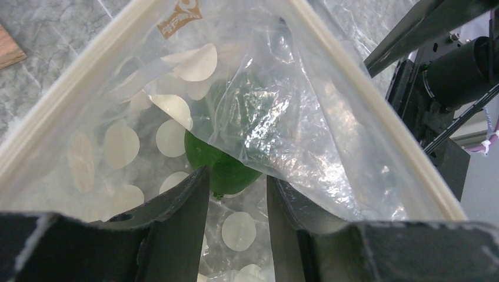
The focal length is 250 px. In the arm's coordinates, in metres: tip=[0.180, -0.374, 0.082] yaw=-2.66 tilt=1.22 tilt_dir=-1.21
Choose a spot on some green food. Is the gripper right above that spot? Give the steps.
Green food: pixel (233, 176)
Going straight down, the gripper lands at: (227, 179)
Gap right in the picture ≈ 0.003 m
Gap up in the picture ≈ 0.002 m
Picture right, in the arm's axes = (cos(yaw), sin(yaw)) = (cos(-2.66), sin(-2.66)) = (-0.886, -0.463)
Picture up, in the arm's axes = (-sin(yaw), cos(yaw)) = (0.463, -0.886)
Move = gap right * picture right + gap up * picture up = 0.003 * (-0.886, -0.463) + 0.002 * (0.463, -0.886) = (-0.002, -0.003) m
Target = tip + move = (0.180, -0.374) + (-0.002, -0.003) = (0.178, -0.377) m
Distance to move = sqrt((-0.002)^2 + (-0.003)^2) = 0.004 m
Lined up (within 0.02 m)? 0.004 < 0.02, so yes
